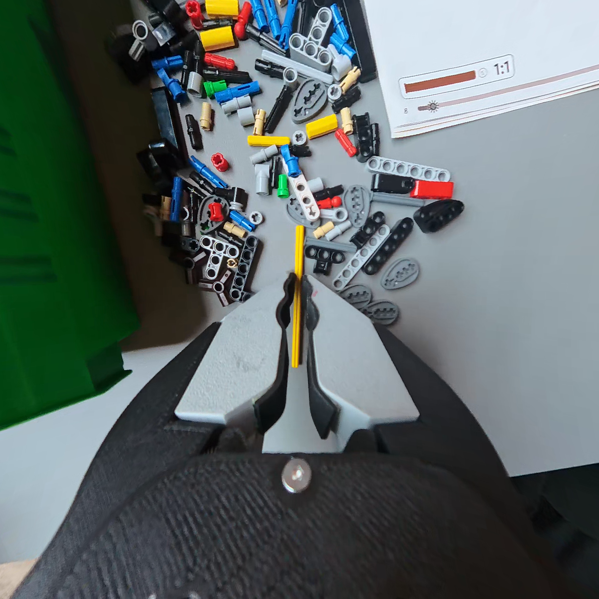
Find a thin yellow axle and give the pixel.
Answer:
(297, 301)

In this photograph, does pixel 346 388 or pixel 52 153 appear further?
pixel 52 153

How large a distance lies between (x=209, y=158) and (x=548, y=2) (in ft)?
0.64

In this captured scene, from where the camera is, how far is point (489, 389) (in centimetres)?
16.7

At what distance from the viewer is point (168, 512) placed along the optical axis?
0.04 meters

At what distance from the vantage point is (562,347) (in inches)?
6.39

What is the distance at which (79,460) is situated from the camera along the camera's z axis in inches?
6.89

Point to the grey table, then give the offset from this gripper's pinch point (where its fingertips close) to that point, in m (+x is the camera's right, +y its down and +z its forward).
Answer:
(502, 291), offset (0.127, 0.010, 0.005)

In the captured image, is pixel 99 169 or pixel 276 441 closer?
pixel 99 169

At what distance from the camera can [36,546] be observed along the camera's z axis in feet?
0.61

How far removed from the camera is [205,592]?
3.7 cm

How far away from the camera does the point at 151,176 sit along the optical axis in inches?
5.33

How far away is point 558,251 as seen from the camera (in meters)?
0.15

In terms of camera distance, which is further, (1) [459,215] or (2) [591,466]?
(2) [591,466]

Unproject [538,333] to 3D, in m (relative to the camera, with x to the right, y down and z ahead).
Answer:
(0.153, 0.022, 0.161)

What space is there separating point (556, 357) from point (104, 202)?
11.59 inches

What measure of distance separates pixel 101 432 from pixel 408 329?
21.8cm

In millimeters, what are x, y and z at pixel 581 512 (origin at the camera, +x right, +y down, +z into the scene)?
(246, 186, 220)

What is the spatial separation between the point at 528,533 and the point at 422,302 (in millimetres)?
125
